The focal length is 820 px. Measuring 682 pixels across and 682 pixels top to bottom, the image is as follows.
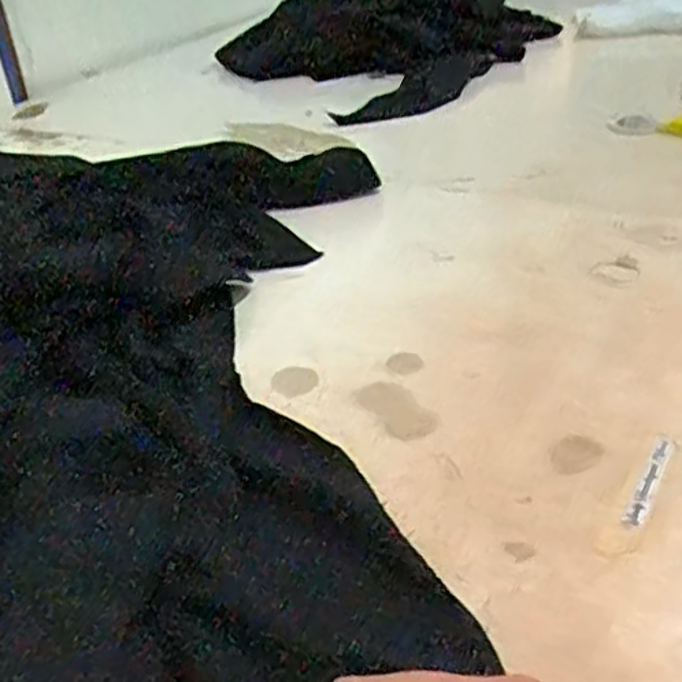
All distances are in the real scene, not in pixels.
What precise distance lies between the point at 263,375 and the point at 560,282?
0.918 ft

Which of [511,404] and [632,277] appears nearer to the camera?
[511,404]

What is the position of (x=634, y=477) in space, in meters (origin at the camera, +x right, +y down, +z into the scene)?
(0.182, 0.085, 0.510)

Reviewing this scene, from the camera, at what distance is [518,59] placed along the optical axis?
1.31m

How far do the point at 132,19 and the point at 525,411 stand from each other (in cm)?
114.4

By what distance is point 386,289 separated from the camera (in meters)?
0.75

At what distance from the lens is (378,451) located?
0.54 metres

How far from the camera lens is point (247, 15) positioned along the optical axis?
49.52 inches

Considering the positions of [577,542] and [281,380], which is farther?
[281,380]

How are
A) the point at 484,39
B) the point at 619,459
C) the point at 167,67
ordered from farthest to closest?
the point at 167,67
the point at 484,39
the point at 619,459

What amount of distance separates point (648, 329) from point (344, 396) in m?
0.25

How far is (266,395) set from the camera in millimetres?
591

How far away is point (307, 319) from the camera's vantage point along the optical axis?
0.69 m

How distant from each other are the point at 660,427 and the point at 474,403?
12.3cm

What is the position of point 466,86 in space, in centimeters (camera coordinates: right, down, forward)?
(19.3, -39.2, 126.1)

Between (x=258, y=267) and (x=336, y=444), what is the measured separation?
26.3 centimetres

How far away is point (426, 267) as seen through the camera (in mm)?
770

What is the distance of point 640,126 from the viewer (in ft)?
3.05

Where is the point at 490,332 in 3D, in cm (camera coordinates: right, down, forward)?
(12.3, -0.7, 67.3)

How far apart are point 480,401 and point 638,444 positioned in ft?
0.35

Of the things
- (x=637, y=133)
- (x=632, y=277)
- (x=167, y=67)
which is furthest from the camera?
(x=167, y=67)

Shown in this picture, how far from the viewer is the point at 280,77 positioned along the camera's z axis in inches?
50.81
